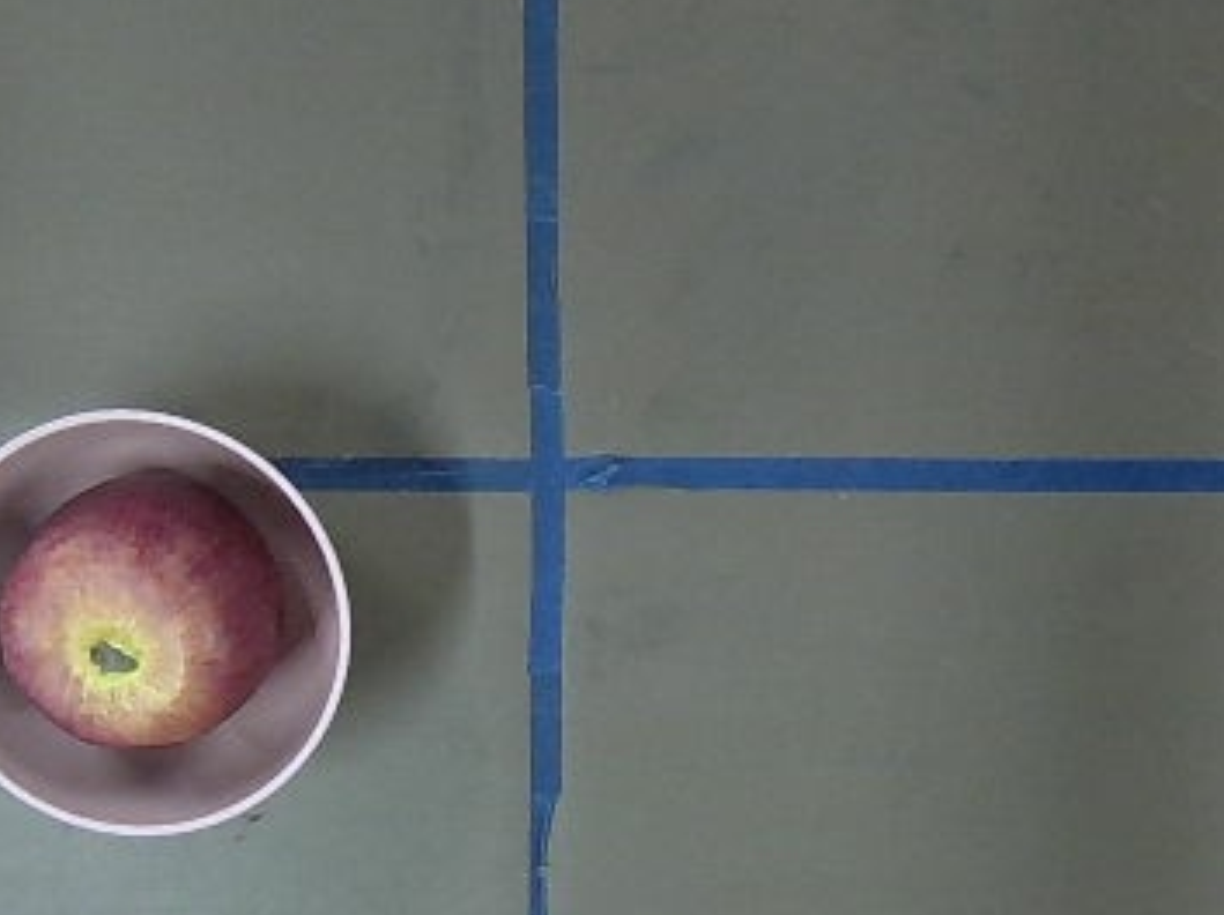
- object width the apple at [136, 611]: 0.077 m
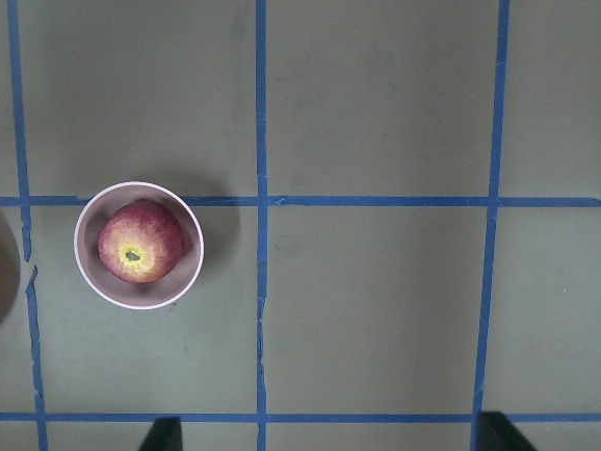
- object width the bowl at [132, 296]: 0.121 m
